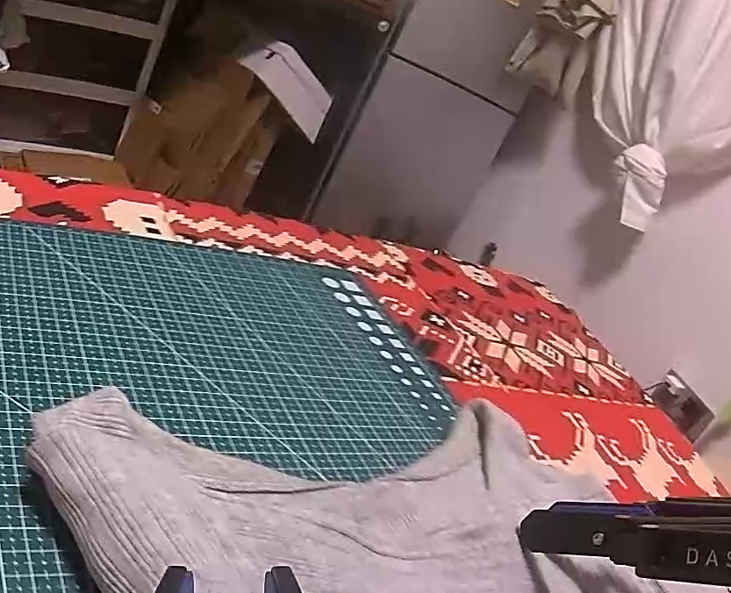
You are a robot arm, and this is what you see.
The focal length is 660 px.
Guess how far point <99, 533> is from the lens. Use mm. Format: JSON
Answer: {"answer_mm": 187}
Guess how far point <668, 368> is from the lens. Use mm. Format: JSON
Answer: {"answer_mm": 1586}
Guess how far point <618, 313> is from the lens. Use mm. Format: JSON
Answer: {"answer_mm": 1730}
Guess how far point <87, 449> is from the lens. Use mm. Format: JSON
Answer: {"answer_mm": 207}
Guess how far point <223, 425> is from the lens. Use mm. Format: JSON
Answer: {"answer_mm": 299}
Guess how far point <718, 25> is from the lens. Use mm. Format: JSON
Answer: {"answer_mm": 1415}
